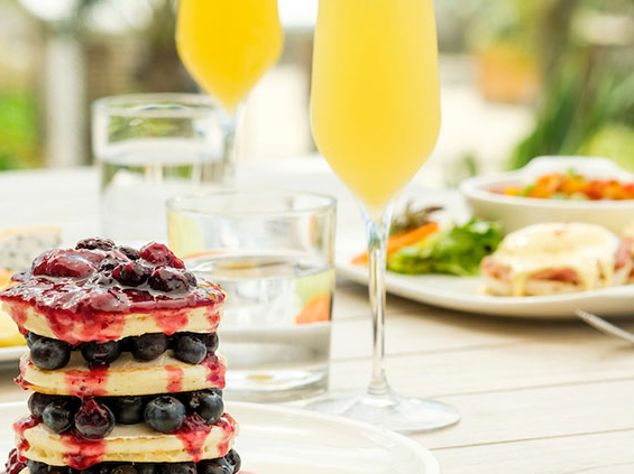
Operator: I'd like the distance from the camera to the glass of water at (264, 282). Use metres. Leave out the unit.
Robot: 0.983
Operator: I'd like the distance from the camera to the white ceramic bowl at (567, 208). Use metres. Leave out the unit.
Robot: 1.226
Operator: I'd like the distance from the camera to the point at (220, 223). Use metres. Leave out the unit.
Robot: 0.977
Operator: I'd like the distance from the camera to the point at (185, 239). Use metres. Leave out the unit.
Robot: 0.989
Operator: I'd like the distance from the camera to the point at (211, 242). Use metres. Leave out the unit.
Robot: 0.982
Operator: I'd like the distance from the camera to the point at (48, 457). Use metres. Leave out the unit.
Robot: 0.797
